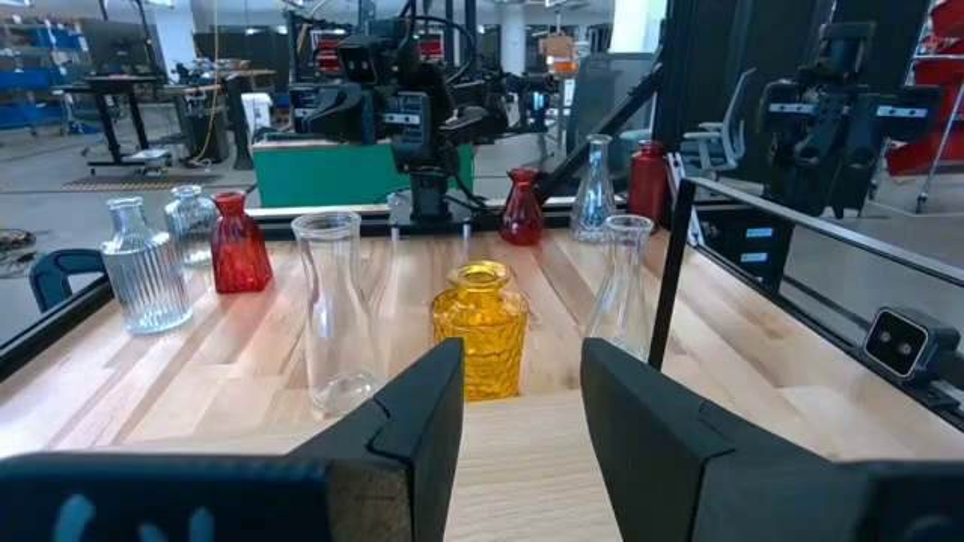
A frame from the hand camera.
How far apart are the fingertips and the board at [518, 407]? 0.199 metres.
